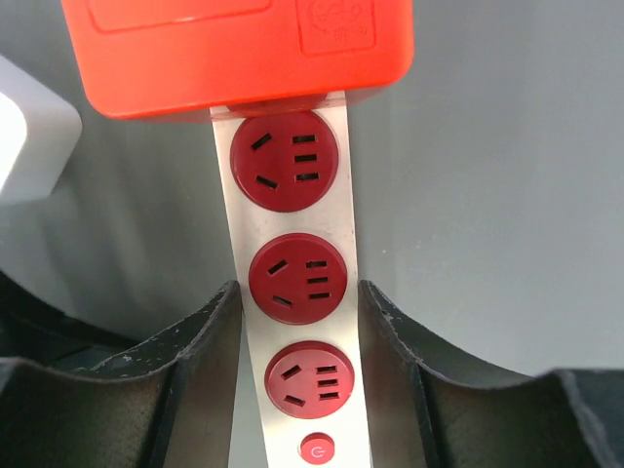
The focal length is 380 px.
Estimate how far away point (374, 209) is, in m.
0.17
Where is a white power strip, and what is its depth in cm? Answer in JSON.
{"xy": [328, 219], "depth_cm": 13.8}
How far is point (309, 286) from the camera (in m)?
0.14
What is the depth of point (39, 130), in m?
0.14
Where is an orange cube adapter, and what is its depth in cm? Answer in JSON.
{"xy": [154, 58], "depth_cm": 6.6}
